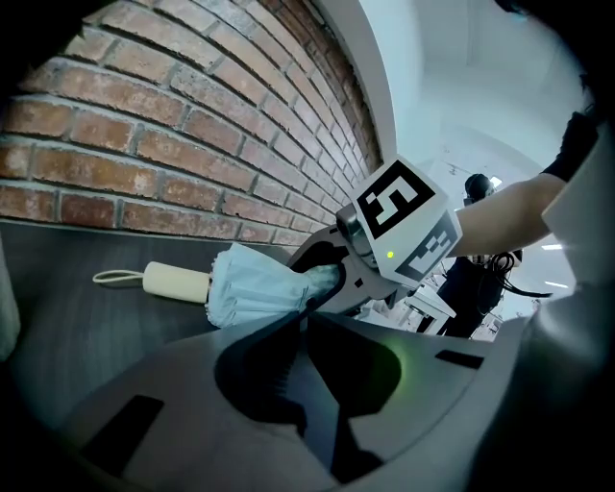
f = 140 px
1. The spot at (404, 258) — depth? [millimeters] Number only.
80
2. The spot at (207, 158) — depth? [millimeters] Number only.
210
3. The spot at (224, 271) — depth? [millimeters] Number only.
118
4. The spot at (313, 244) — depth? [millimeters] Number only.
189
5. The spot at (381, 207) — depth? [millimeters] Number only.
103
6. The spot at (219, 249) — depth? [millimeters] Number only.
275
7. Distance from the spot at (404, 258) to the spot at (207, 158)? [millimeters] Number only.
321
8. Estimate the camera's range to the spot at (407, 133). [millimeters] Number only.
712
